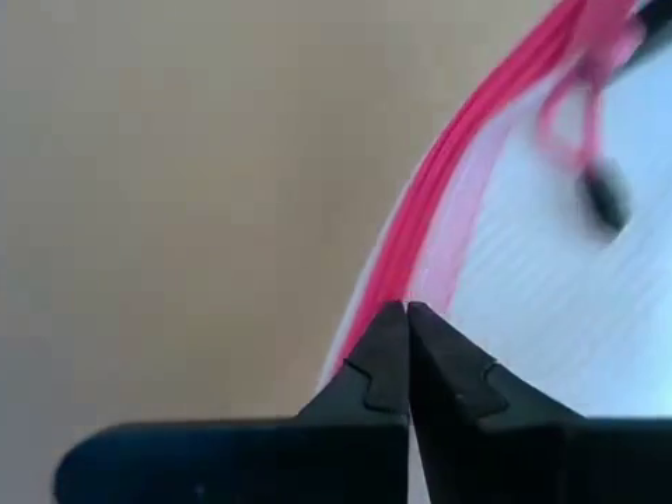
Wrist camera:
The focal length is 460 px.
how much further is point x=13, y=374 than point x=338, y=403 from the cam Approximately 70 millimeters
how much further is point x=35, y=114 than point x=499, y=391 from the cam Approximately 71 millimeters
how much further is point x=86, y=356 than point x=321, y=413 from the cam Approximately 83 millimeters
